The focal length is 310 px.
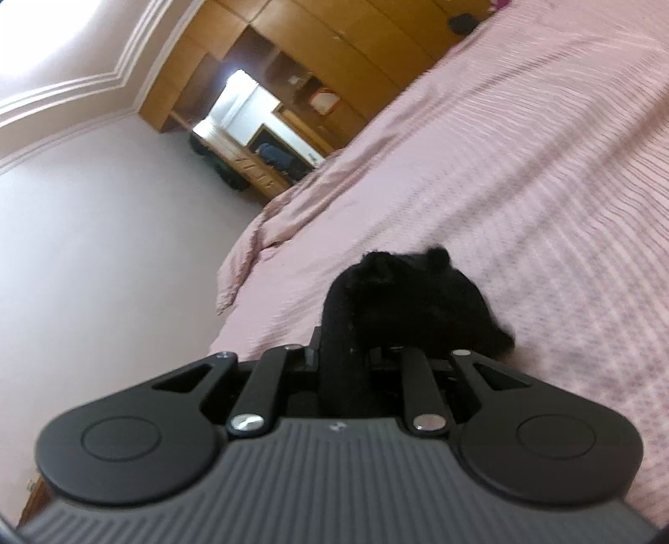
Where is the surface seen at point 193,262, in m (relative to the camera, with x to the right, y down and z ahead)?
(-1.029, 0.032, 2.132)

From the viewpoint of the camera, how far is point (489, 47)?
646 millimetres

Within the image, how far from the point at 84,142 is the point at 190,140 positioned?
1.12 metres

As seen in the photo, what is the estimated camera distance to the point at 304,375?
88mm

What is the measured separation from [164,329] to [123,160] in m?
1.58

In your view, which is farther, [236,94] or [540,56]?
[236,94]

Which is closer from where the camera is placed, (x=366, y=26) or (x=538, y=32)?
(x=538, y=32)

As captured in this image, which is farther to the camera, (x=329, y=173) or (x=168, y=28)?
(x=168, y=28)

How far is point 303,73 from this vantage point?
265.4cm

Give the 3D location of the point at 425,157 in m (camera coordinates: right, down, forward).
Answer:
(0.167, -0.181, 0.516)

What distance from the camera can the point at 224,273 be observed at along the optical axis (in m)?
1.21

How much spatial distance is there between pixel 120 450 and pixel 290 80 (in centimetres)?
334.1

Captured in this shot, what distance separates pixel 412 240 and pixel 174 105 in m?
3.14

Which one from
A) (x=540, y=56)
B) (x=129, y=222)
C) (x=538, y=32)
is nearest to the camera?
(x=540, y=56)

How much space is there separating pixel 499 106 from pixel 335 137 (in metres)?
2.59

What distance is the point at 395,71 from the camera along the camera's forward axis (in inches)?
88.90

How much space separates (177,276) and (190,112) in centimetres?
194.4

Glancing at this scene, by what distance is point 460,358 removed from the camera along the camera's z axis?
0.08m

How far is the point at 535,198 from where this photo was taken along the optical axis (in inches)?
8.89

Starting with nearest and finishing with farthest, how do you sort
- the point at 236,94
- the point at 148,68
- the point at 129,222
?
the point at 129,222 < the point at 148,68 < the point at 236,94

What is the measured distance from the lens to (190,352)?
1.74m

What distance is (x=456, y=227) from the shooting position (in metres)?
0.30

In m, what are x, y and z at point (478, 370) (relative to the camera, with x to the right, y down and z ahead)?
(0.042, 0.032, 0.077)
